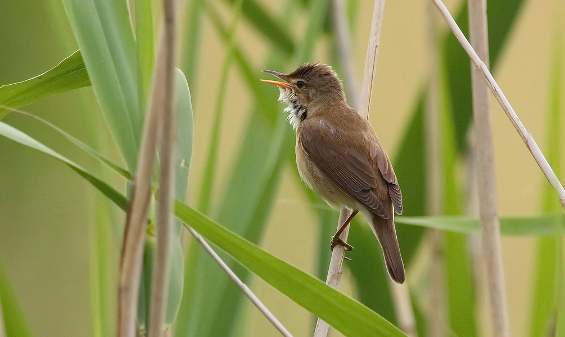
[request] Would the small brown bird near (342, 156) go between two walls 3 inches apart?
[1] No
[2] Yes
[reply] 2
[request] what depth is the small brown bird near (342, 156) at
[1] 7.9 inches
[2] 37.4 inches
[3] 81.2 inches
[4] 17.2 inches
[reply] 4
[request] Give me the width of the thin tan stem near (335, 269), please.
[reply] 0.2 inches
